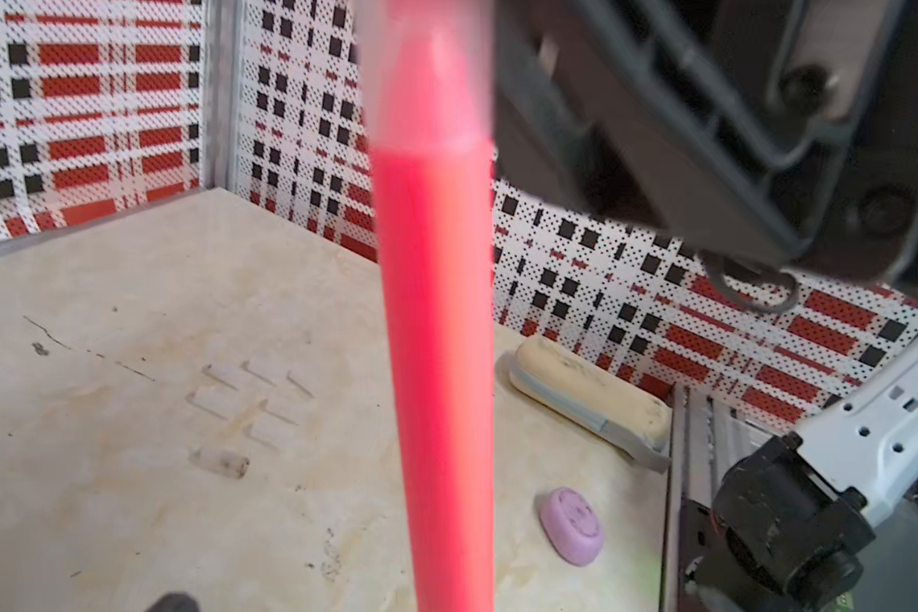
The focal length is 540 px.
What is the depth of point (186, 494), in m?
0.400
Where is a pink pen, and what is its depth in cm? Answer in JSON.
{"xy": [446, 297], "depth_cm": 6.8}
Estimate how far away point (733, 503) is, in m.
0.377
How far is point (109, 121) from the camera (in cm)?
67.9
